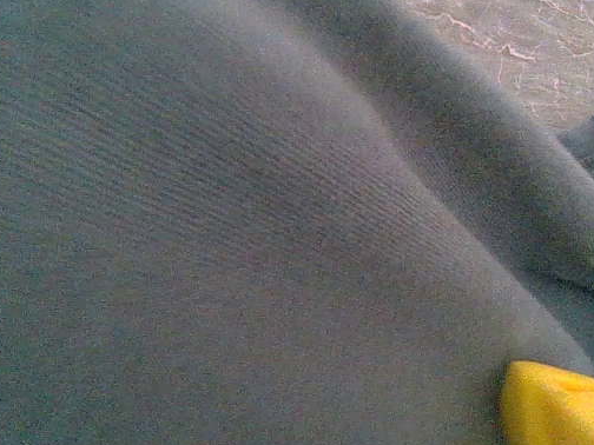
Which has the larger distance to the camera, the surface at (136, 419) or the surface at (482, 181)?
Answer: the surface at (482, 181)
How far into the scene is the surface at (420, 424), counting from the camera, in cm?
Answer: 7.9 centimeters
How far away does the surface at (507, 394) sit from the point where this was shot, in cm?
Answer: 8.8 centimeters
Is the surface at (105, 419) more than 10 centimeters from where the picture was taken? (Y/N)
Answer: N
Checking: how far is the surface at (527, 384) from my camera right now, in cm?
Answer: 8.0 centimeters
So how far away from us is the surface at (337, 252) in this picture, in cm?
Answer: 7.9 centimeters
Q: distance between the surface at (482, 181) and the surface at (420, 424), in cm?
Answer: 5.0 centimeters
